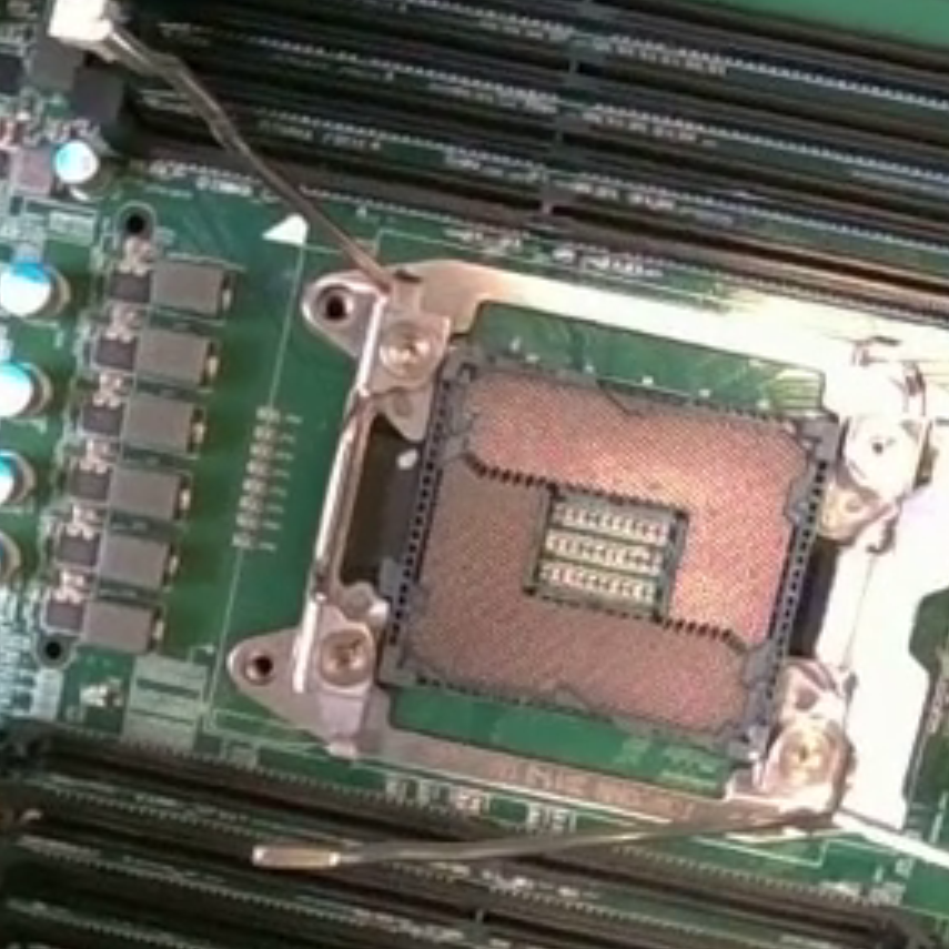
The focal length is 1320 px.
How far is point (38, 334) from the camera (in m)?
0.201
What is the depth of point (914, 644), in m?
0.188
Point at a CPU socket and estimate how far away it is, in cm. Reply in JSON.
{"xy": [670, 567], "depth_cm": 19.7}
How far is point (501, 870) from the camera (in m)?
0.201
